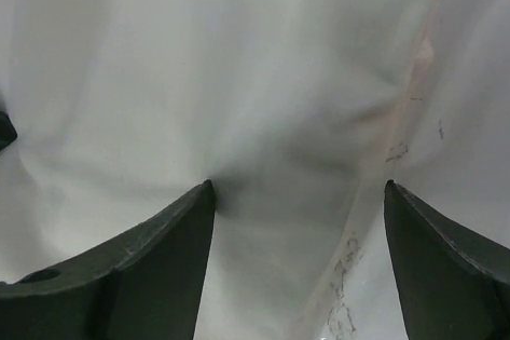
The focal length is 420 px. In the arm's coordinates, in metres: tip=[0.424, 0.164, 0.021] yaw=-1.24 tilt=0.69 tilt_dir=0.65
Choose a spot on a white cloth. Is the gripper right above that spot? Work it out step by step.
White cloth: at (170, 32)
Where the gripper would land: (298, 194)
Gap right in the image ≈ -0.044 m
Gap up in the image ≈ 0.055 m
Image right, in the arm's axes = (cos(yaw), sin(yaw)) = (cos(-1.24), sin(-1.24)) = (0.325, -0.946)
Image up, in the arm's axes = (-sin(yaw), cos(yaw)) = (0.946, 0.325)
Move = gap right × image right + gap up × image up = -0.044 × (0.325, -0.946) + 0.055 × (0.946, 0.325) = (0.038, 0.059) m
Goal = tip + move = (0.424, 0.164) + (0.038, 0.059) = (0.462, 0.223) m
Distance to move = √(0.038² + 0.059²) = 0.070 m
Lined up (within 0.02 m)? 0.070 ≥ 0.02, so no
